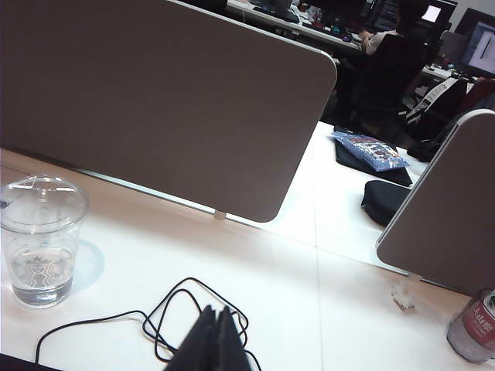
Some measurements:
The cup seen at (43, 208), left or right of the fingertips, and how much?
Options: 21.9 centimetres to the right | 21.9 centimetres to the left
21.9 centimetres to the left
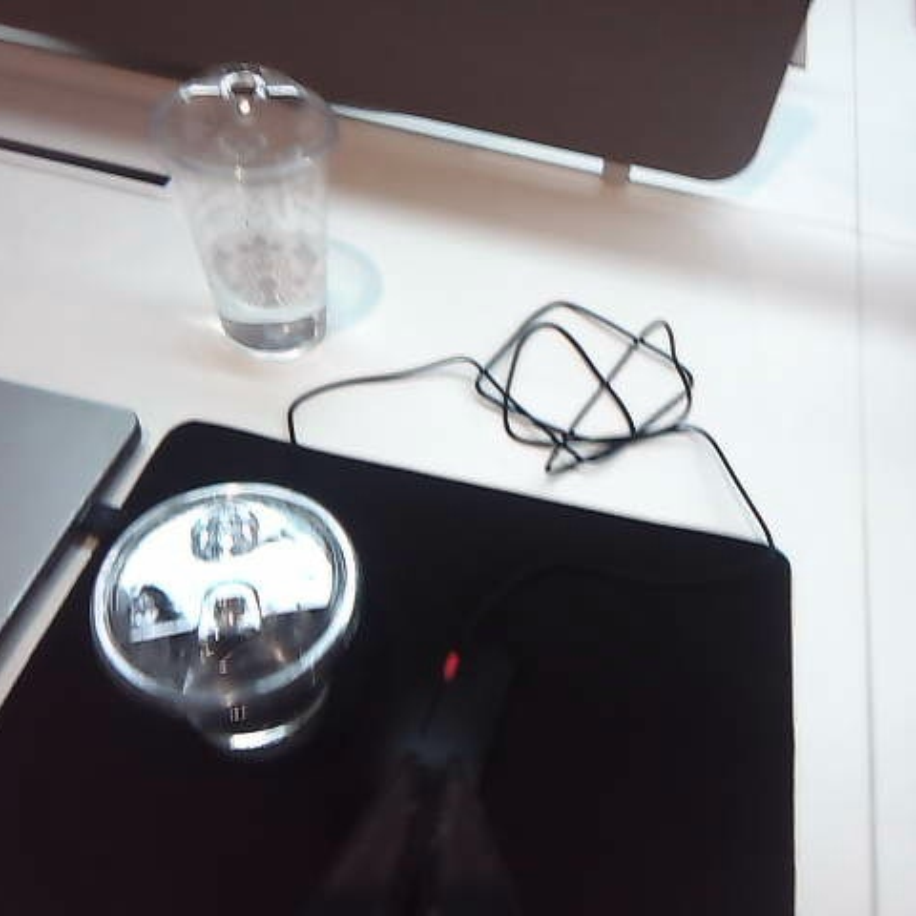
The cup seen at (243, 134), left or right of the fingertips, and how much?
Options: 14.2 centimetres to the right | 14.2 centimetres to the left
14.2 centimetres to the left
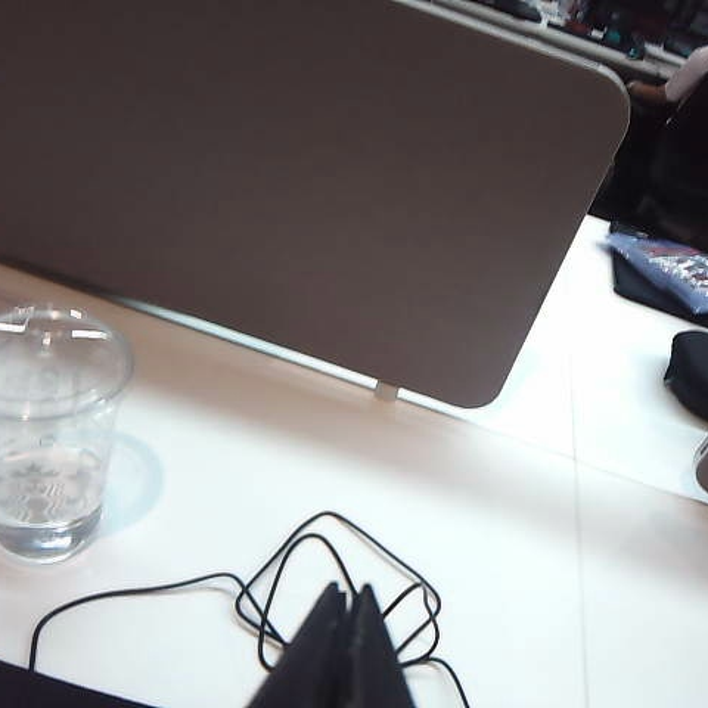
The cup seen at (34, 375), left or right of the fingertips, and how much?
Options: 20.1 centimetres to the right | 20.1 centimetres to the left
20.1 centimetres to the left
